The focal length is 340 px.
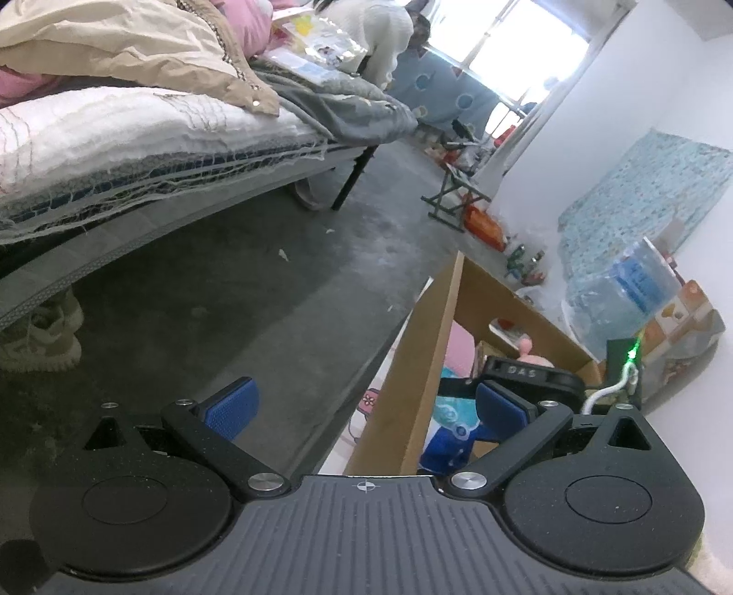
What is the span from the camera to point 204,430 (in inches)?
2.99

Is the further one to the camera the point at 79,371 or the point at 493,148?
the point at 493,148

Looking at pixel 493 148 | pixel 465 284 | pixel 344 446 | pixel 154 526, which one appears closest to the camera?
pixel 154 526

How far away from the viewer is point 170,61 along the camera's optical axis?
0.28 metres

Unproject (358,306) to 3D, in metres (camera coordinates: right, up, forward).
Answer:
(-0.029, -0.014, 1.084)

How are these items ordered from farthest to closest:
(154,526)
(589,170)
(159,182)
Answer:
(589,170) > (159,182) > (154,526)

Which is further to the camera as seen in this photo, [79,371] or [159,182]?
[79,371]

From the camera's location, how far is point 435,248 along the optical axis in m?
1.71

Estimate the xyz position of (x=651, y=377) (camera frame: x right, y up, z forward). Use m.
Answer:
(0.748, -0.199, 0.662)

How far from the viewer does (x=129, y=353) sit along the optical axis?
58.6cm

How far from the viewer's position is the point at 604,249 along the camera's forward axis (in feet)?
4.75

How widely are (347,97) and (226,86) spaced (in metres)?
0.39

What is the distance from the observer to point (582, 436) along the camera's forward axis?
0.07 m

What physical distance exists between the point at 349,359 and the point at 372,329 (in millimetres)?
162

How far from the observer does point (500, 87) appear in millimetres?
2875

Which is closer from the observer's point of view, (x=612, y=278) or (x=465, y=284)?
(x=465, y=284)

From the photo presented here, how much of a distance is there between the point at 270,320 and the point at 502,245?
1.87 metres

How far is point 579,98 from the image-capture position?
1.73m

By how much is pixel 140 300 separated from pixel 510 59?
377.2cm

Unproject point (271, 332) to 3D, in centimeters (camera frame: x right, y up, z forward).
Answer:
(-24.1, -7.8, 83.7)

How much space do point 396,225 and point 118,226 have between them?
137.2cm

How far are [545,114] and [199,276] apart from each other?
7.848 ft

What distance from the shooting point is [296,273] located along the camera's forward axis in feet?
3.38
